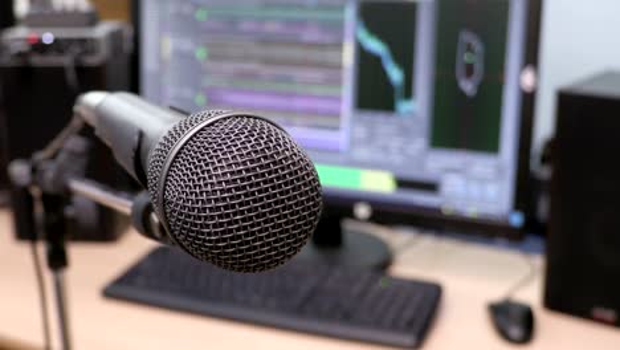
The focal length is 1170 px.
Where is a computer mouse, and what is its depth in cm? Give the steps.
Location: (513, 321)
Edge pixels: (493, 302), (531, 337)
Span in the image = sqrt((531 - 493)**2 + (337 - 302)**2) = 52 px
Actual span ~ 6.1 cm
Depth = focal length * actual span / span in the image = 1170 * 6.1 / 52 = 137.2 cm
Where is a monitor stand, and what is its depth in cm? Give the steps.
Location: (346, 247)
Edge pixels: (313, 239), (391, 257)
Span in the image = sqrt((391 - 313)**2 + (257 - 239)**2) = 80 px
Actual span ~ 11.4 cm
Depth = focal length * actual span / span in the image = 1170 * 11.4 / 80 = 166.7 cm
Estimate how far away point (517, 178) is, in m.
1.487
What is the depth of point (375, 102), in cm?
154.1
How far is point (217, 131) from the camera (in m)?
0.913
